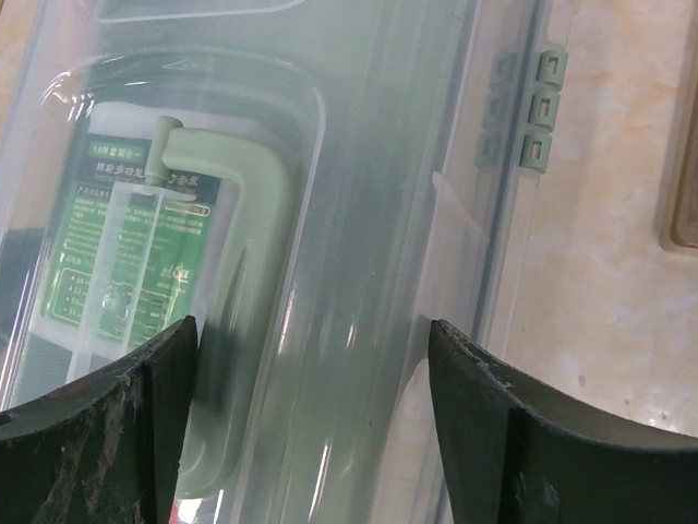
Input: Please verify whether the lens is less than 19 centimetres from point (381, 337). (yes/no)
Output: yes
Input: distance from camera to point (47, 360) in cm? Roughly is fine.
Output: That's 17 centimetres.
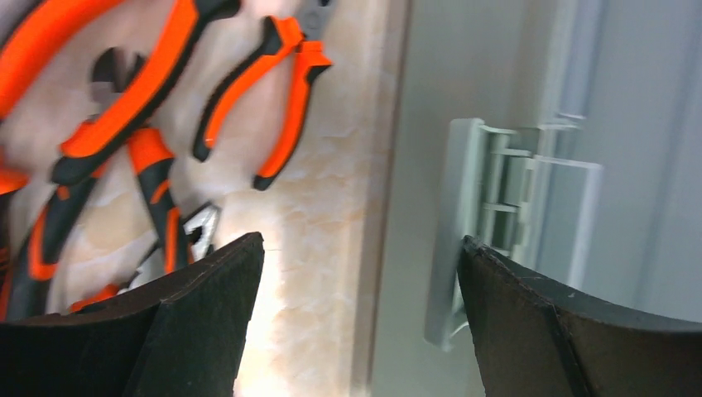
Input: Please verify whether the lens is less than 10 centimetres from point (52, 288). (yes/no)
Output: no
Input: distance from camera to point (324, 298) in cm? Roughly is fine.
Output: That's 27 centimetres.
